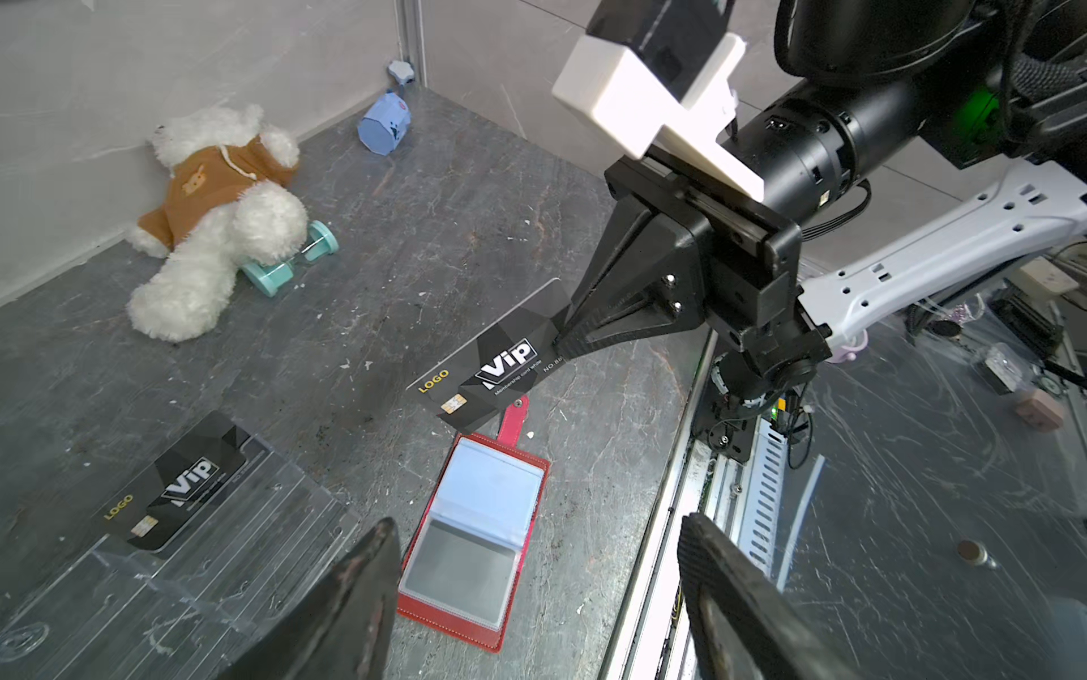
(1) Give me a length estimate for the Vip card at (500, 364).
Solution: It comes to about 0.081 m.
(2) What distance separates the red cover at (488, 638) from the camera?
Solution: I'd say 0.326 m.
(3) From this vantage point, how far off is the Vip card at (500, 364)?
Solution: It's roughly 0.187 m from the lens.
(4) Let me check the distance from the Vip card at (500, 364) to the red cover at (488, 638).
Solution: Around 0.274 m.
